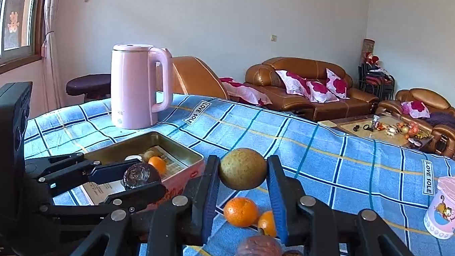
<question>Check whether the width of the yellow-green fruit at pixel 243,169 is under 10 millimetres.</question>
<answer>no</answer>
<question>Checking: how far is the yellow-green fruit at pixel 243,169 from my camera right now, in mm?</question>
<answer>106 millimetres</answer>
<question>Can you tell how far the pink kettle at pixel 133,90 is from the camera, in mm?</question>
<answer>474 millimetres</answer>
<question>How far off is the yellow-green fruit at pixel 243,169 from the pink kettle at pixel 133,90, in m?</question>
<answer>0.466 metres</answer>
